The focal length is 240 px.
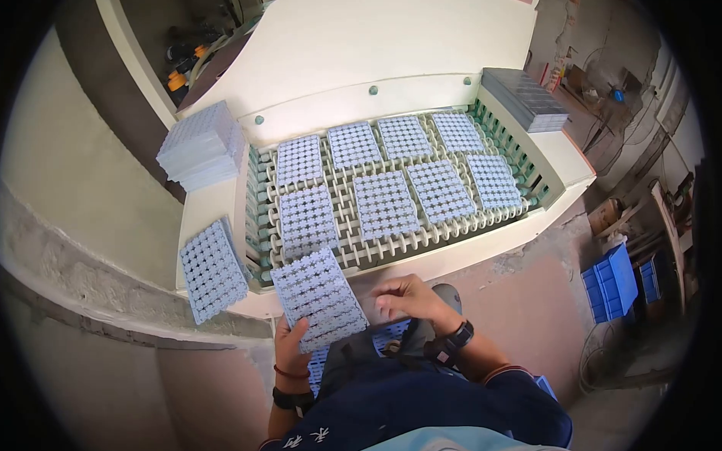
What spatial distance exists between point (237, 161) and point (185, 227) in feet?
0.603

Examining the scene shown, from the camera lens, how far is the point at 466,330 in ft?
1.131

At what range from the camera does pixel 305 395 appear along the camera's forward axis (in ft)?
1.055

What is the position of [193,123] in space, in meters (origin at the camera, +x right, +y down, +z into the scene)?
(-0.338, -0.205, 0.354)

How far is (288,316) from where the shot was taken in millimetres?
364

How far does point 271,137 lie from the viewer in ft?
1.835

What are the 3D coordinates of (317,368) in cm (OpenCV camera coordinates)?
(-8.2, 28.0, 39.3)

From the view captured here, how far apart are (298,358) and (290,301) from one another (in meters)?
0.103

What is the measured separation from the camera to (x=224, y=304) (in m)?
0.313

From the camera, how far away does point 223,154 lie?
0.388 m

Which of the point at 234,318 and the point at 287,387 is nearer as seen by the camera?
the point at 287,387

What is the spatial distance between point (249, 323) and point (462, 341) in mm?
1084

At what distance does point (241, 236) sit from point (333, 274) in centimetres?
19.8

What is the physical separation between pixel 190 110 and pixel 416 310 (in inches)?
26.25

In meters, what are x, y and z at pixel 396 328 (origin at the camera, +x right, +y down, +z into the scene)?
(0.197, 0.566, 1.197)

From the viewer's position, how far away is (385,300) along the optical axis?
0.348 meters

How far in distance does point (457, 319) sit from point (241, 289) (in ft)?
1.161

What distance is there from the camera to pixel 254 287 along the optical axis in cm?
41.9

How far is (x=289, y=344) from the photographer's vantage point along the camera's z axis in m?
0.337
